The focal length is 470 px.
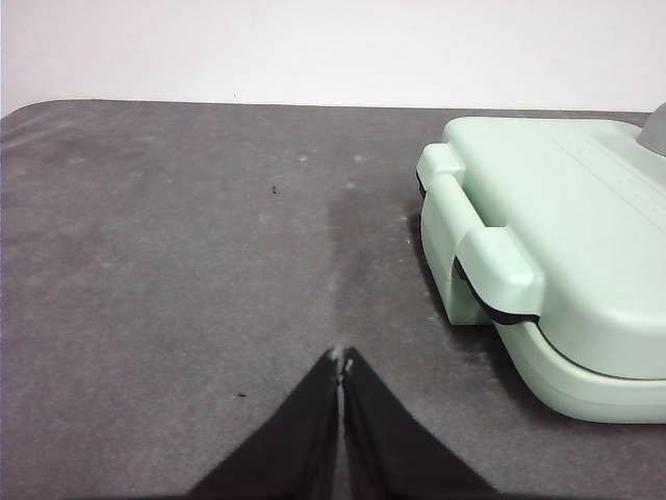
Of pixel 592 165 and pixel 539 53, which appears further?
pixel 539 53

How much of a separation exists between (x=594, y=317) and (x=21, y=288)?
34.1 centimetres

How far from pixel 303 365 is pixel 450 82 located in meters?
0.55

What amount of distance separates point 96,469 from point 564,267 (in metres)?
0.23

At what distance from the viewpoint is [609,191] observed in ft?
0.90

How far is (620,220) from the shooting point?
24.7 centimetres

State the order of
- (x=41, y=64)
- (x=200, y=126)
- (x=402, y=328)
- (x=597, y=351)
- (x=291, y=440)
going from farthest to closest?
1. (x=41, y=64)
2. (x=200, y=126)
3. (x=402, y=328)
4. (x=597, y=351)
5. (x=291, y=440)

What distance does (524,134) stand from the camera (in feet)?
1.16

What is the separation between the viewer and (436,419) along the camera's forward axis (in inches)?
9.70

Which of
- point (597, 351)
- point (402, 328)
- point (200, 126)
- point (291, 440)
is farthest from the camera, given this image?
point (200, 126)

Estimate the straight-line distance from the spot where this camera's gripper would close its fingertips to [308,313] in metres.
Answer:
0.19

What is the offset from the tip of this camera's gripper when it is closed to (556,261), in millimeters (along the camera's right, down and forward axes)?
(98, -24, 95)

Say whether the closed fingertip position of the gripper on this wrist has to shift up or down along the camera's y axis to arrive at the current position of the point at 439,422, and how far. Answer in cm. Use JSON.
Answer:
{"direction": "down", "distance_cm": 5.9}

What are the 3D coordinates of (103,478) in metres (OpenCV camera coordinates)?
(-0.106, 0.102, 0.212)

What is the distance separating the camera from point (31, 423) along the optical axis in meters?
0.23

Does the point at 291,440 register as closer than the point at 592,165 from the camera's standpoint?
Yes

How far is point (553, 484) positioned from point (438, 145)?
234 mm

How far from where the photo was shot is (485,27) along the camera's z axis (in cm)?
65.2

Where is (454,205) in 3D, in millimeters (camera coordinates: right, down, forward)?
(70, -28, 291)

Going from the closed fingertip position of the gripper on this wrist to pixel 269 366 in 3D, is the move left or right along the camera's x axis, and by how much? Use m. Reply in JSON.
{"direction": "left", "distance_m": 0.042}

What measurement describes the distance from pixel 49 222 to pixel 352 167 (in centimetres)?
28.6

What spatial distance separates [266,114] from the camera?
2.140 ft

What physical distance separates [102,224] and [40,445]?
0.680 feet

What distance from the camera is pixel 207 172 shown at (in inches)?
19.03

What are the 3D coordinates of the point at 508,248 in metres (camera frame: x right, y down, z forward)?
(0.084, -0.001, 0.237)

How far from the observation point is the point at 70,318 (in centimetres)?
29.6

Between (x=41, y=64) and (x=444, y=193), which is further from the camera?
(x=41, y=64)
